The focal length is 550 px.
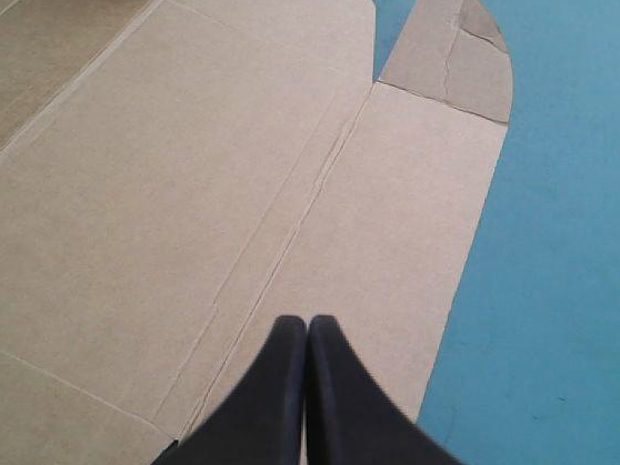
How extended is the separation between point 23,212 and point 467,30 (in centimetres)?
35.1

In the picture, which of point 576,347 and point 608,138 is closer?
point 576,347

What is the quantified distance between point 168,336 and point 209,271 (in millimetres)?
42

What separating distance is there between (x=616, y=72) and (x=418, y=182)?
0.670 feet

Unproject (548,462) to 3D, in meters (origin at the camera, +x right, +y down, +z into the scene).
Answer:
(0.114, 0.109, 0.271)

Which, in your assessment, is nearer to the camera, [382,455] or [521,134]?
[382,455]

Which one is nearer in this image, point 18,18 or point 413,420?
point 413,420

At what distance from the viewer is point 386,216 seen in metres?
0.337

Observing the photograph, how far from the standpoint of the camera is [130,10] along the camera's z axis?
16.43 inches

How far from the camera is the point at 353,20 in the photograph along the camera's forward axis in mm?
435

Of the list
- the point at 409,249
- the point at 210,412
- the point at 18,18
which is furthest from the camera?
the point at 18,18

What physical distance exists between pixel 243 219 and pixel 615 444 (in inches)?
8.85

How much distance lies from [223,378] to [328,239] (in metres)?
0.100

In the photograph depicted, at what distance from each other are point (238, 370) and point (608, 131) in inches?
12.07

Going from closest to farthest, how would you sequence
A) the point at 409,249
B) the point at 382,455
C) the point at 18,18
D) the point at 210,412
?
1. the point at 382,455
2. the point at 210,412
3. the point at 409,249
4. the point at 18,18

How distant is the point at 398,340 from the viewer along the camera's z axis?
0.296 metres

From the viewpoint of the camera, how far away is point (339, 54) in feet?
1.351

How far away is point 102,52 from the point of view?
39.0cm

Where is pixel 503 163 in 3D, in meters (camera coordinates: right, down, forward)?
(0.129, -0.046, 0.369)

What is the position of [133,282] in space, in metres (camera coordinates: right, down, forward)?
(-0.096, 0.027, 0.299)

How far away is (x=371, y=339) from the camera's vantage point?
295mm

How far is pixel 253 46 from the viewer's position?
0.408 metres

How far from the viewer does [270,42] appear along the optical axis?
41.2cm
